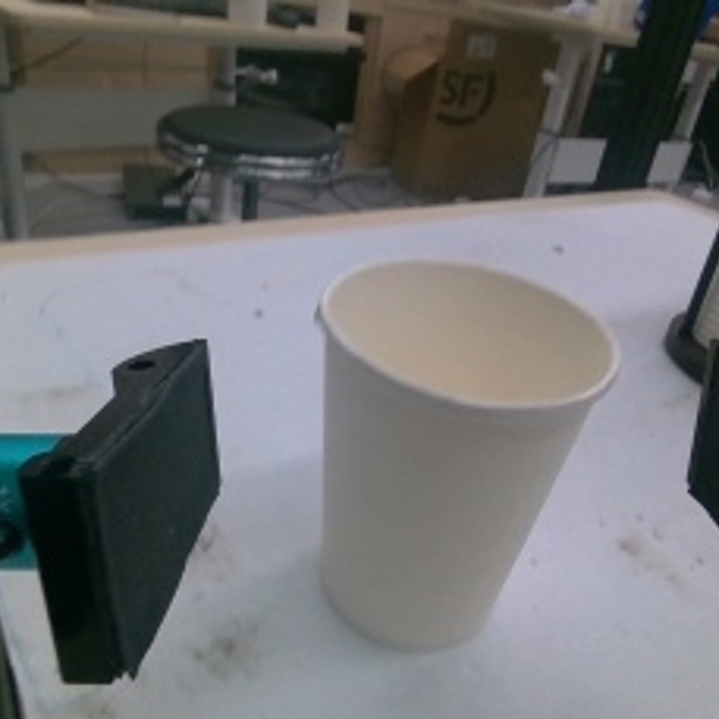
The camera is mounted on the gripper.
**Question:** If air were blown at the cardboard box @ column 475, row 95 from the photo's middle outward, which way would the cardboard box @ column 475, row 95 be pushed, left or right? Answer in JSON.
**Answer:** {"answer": "right"}

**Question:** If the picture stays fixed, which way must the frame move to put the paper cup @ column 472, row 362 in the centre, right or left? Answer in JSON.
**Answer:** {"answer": "right"}

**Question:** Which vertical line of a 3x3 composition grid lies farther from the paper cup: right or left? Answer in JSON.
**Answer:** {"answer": "left"}

